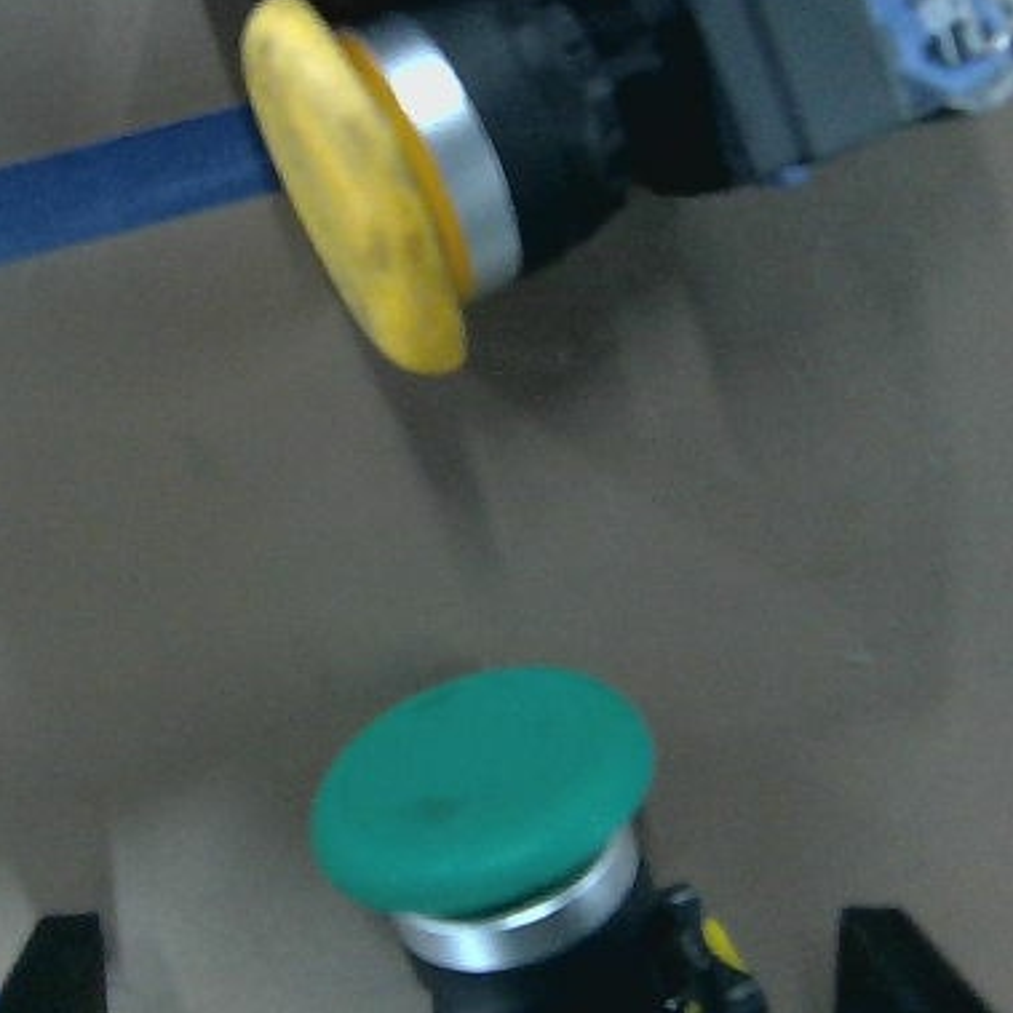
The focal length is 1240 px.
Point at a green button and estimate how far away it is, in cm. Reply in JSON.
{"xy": [495, 781], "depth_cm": 12.8}
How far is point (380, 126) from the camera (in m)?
0.105
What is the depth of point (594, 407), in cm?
15.0
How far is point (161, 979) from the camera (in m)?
0.159
